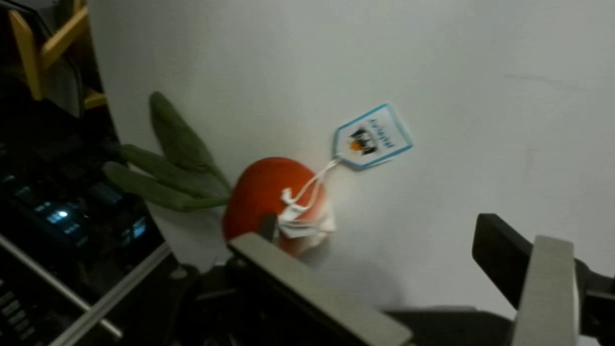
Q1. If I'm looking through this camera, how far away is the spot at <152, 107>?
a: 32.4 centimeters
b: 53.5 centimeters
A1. a

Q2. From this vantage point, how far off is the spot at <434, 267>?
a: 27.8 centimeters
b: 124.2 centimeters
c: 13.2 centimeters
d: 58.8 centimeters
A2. a

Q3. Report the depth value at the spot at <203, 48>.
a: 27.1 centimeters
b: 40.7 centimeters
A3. a

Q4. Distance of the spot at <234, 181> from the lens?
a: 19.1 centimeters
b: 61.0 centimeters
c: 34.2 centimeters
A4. c

